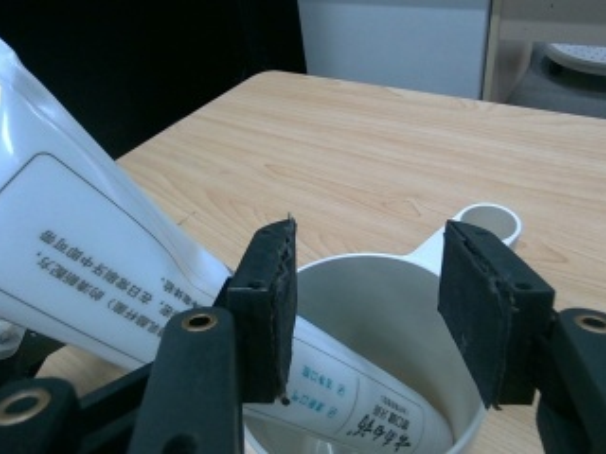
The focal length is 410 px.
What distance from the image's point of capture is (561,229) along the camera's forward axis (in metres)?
0.261

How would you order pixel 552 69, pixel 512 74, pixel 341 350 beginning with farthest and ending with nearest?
1. pixel 552 69
2. pixel 512 74
3. pixel 341 350

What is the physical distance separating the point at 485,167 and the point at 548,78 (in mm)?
1706

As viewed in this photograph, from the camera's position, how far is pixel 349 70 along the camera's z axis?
4.858ft

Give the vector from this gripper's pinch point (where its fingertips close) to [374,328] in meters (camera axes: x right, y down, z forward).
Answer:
(0.010, 0.033, 0.047)

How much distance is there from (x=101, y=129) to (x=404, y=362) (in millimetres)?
1498

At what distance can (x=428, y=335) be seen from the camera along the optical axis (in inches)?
5.85

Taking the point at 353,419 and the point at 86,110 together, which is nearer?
the point at 353,419

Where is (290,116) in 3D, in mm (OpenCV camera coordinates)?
(-13, -121, 452)

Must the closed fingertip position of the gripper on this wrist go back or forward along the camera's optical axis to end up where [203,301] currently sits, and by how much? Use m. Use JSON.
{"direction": "back", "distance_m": 0.030}

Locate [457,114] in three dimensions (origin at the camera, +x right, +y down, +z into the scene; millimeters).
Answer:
(154, -112, 398)

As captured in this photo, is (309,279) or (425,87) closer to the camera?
(309,279)

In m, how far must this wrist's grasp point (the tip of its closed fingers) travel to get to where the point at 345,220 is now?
0.197

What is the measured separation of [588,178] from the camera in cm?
29.3

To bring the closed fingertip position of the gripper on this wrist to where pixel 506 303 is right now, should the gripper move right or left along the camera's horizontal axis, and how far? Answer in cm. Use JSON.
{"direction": "right", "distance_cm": 1.7}

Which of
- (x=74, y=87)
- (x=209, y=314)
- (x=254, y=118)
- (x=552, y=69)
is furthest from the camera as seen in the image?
(x=552, y=69)

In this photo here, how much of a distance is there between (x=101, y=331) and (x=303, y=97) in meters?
0.437

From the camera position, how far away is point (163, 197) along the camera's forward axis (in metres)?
0.375

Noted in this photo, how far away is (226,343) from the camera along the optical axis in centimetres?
6.3

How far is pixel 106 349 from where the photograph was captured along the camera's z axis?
0.087 m

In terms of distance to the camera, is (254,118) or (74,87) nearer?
(254,118)

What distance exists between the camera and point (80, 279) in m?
0.080

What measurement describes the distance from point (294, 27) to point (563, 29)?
84.1 centimetres

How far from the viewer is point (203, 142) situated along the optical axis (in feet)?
1.443

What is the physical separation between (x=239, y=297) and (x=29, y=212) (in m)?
0.039

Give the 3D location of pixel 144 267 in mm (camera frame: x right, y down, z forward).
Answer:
(-32, 8, 87)

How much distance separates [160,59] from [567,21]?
4.305 ft
